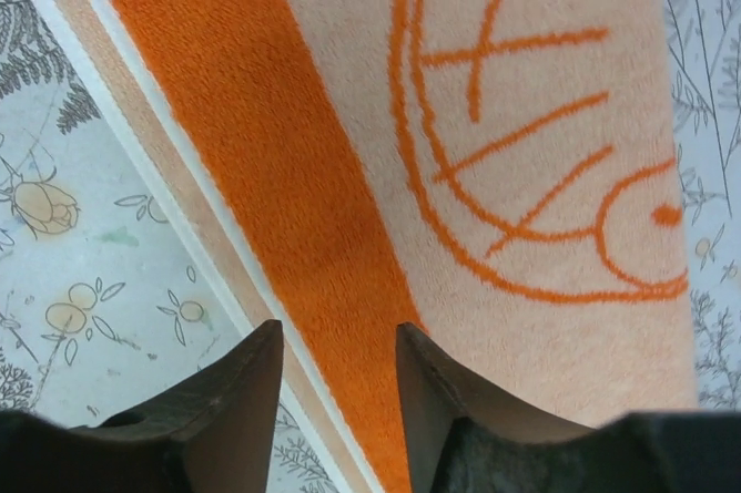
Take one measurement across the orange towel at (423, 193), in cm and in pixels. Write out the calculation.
Real size: about 15.4 cm
Edge pixels: (259, 265), (666, 87)
Size in pixels = sqrt((666 - 259)^2 + (265 - 87)^2) = 444 px
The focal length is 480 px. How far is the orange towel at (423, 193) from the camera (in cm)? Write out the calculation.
Distance = focal length * real size / size in pixels = 480 * 15.4 / 444 = 16.6 cm
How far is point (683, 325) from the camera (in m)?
0.218
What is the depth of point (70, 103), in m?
0.144
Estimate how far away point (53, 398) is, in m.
0.175
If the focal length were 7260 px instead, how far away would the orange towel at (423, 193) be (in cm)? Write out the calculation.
Distance = focal length * real size / size in pixels = 7260 * 15.4 / 444 = 251.8 cm
